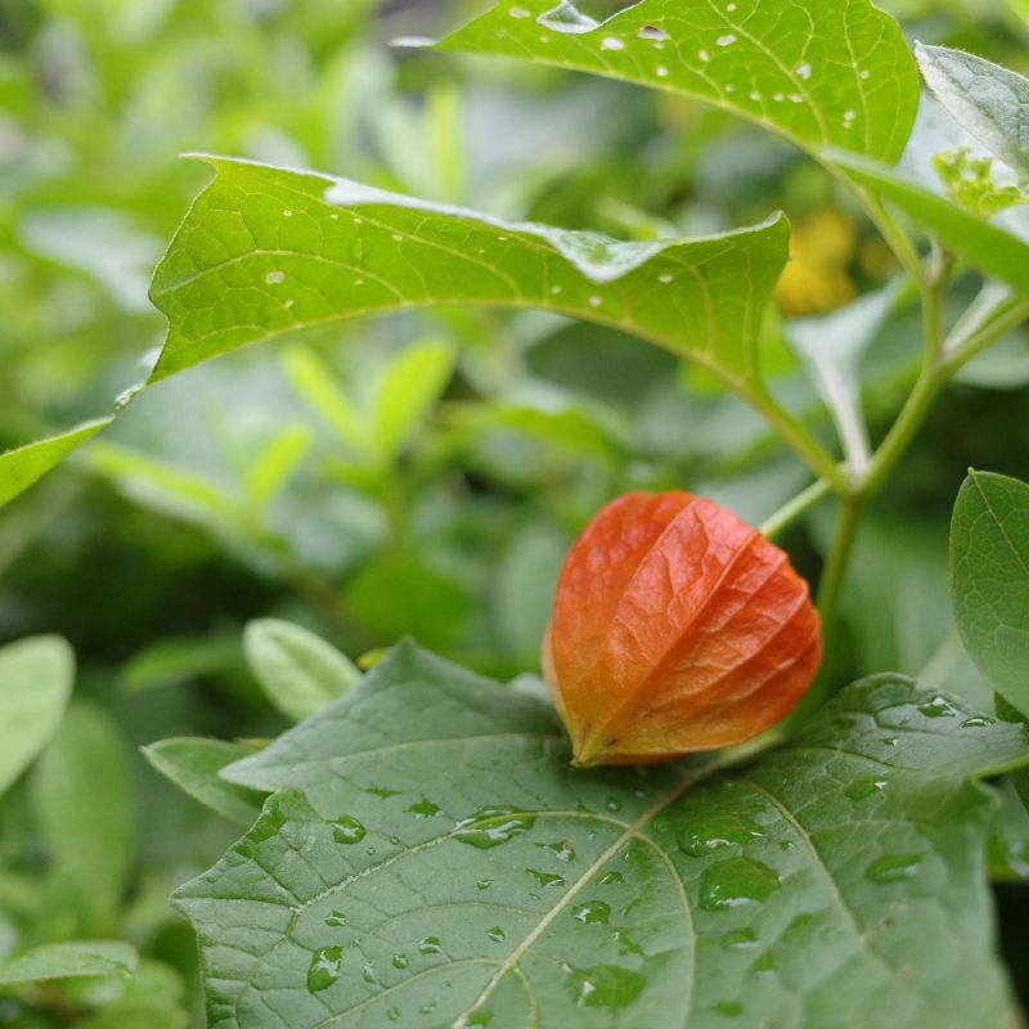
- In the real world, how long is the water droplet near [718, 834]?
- 13 millimeters
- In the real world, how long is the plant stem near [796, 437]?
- 27 millimeters
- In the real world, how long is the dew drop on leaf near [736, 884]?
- 12 millimeters
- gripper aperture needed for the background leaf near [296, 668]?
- 15 millimeters
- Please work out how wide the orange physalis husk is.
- 46 millimeters
